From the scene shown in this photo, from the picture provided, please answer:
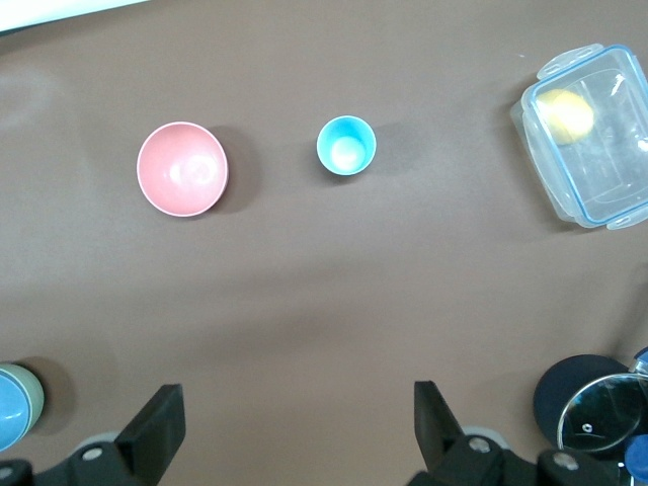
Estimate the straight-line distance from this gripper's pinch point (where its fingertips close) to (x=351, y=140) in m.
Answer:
0.459

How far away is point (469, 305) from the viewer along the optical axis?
0.592 metres

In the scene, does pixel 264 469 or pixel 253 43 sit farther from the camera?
pixel 264 469

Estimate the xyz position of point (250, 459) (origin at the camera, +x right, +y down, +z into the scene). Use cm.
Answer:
(-12.6, 35.5, 64.4)

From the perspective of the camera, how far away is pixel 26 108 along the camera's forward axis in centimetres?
62.6

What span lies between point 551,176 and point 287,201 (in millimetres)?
373

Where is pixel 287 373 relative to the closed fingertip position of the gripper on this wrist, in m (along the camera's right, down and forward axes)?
(-0.052, 0.146, 0.462)

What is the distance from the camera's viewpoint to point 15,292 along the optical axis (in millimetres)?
655

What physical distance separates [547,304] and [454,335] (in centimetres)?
14.5

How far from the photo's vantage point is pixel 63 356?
0.658m

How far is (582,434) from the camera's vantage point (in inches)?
20.62

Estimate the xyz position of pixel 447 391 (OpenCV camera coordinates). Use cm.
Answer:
(18.7, 22.8, 60.6)

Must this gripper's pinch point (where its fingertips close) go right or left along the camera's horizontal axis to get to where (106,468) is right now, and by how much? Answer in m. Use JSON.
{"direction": "left", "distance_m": 0.044}

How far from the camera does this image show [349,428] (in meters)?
0.625

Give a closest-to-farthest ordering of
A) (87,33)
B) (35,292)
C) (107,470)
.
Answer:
(107,470), (87,33), (35,292)

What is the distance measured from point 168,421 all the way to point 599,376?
0.587 meters

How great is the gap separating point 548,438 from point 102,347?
0.708m

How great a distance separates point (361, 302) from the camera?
0.606m

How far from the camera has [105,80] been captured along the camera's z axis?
0.612 m

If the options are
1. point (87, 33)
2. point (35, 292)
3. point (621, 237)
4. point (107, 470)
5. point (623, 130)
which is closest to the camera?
point (107, 470)

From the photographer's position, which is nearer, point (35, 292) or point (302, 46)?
point (302, 46)

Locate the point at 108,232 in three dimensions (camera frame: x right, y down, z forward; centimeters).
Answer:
(-35.4, -2.0, 63.3)

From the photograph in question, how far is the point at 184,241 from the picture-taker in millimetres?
623

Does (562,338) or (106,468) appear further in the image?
(562,338)

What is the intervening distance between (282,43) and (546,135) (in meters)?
0.392

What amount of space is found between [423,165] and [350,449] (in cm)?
46.1

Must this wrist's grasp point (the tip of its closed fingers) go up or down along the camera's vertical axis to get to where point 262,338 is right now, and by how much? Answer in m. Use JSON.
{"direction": "down", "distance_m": 0.090}
